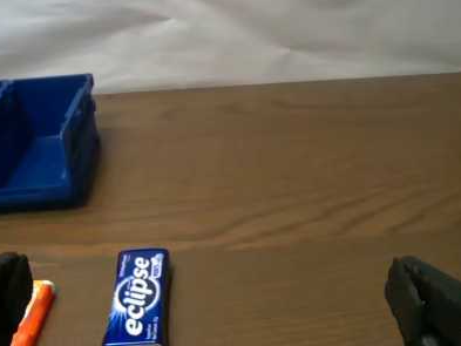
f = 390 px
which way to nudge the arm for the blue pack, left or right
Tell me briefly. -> It's left for the blue pack.
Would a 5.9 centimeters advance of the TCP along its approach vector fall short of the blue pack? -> Yep.
